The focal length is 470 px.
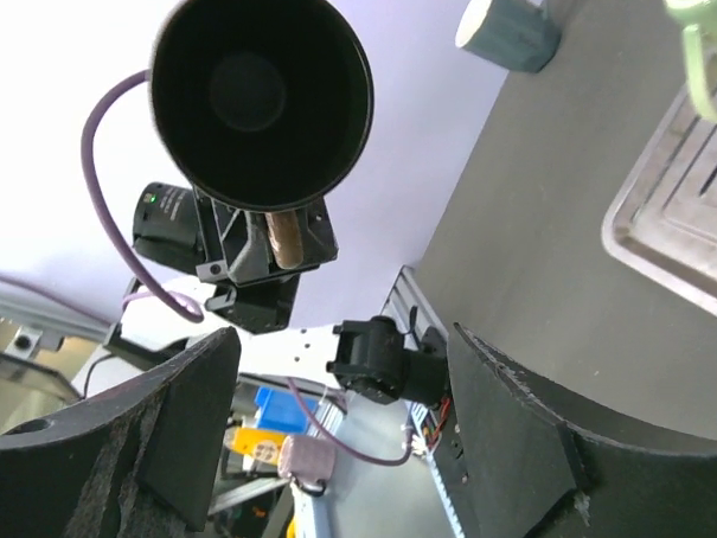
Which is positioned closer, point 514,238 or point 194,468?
point 194,468

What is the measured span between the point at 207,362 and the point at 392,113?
2.307ft

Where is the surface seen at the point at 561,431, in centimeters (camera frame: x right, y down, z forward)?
(3.1, 2.5, 7.2)

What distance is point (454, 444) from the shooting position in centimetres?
52.2

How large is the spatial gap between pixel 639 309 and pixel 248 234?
0.305 m

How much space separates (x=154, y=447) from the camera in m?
0.079

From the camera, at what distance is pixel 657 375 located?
32.9 cm

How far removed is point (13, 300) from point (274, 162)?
0.822m

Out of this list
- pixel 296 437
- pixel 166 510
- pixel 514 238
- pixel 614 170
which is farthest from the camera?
pixel 296 437

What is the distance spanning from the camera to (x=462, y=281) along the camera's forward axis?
64.1cm

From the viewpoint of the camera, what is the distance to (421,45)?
0.718 m

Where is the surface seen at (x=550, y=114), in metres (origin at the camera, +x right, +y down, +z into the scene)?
(0.233, -0.188, 0.563)

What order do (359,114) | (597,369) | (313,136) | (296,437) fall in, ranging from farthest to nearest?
(296,437) > (597,369) > (313,136) > (359,114)

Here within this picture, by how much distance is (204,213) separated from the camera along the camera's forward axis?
11.18 inches

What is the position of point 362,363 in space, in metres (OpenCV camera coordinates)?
(0.004, 0.105, 0.516)

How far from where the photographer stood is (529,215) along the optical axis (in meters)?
0.541

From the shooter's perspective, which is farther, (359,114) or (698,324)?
(698,324)

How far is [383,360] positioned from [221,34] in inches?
16.19

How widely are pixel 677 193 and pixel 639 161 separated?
0.160ft

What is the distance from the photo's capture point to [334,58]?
6.16 inches

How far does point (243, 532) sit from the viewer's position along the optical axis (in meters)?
3.286

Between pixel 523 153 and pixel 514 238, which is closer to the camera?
pixel 514 238

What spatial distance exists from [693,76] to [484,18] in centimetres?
30.8
